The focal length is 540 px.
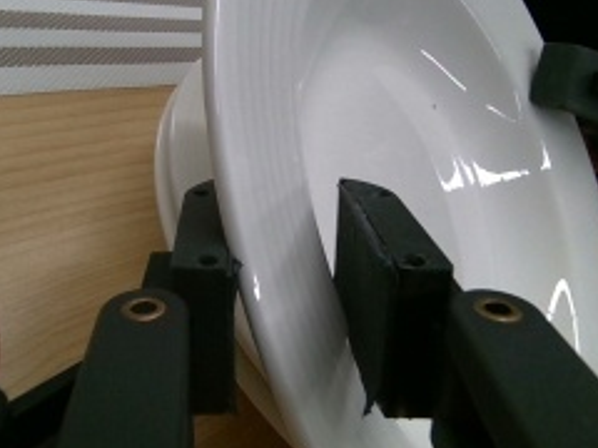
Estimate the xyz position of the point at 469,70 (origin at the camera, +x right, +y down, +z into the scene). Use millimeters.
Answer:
(63, -57, 206)

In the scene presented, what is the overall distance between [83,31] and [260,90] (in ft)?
0.589

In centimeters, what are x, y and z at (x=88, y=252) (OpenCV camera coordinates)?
(-6.9, 0.9, 17.0)

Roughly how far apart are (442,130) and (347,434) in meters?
0.144

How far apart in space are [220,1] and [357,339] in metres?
0.060

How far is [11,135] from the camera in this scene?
0.583 feet

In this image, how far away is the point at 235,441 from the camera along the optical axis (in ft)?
0.541

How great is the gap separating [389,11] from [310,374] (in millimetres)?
138

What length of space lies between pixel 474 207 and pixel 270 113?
14.1 centimetres

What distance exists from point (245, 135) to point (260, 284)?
2.4cm

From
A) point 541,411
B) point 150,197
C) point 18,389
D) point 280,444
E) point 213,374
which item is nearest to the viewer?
point 541,411

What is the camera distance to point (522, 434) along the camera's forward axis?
53 millimetres

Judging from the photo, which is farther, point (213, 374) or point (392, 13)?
point (392, 13)

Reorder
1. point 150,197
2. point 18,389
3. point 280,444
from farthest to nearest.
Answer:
1. point 150,197
2. point 280,444
3. point 18,389

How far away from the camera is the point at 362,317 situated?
0.288ft

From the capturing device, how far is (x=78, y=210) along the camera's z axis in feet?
0.581

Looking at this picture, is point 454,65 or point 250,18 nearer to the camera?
point 250,18

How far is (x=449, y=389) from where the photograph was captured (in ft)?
0.246

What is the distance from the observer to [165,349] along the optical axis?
0.205 ft

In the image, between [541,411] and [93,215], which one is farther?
[93,215]

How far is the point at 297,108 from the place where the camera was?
9.8 cm

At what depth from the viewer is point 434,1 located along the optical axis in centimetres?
18.9

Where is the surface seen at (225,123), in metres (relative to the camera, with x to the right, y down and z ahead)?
(-0.012, -0.016, 0.083)
